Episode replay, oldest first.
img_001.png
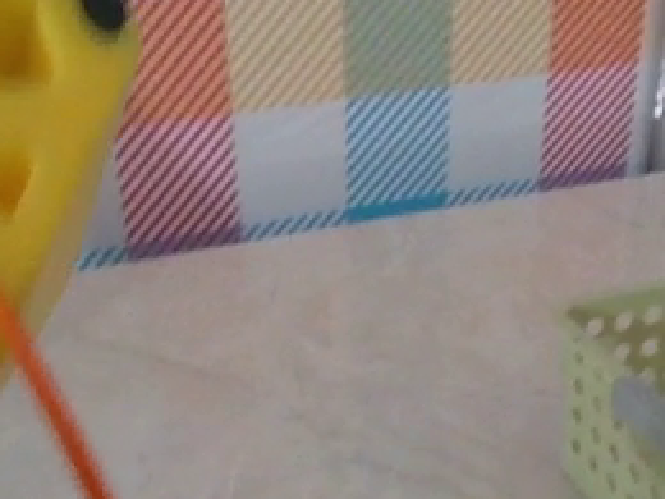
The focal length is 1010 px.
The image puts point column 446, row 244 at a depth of 70 cm.
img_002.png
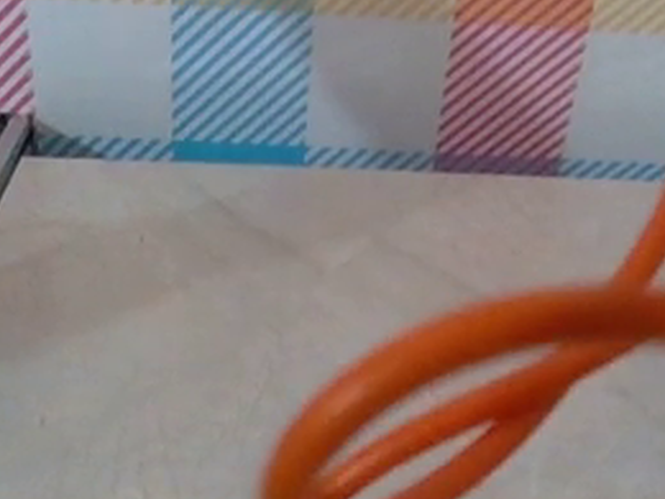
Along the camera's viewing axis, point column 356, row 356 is 43 cm out.
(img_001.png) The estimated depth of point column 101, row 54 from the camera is 10 cm.
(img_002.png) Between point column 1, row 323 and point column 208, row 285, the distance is 10 cm.
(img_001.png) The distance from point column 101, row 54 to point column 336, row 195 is 69 cm.
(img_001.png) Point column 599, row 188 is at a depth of 79 cm.
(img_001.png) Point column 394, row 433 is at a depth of 48 cm.
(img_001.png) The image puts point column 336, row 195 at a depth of 79 cm.
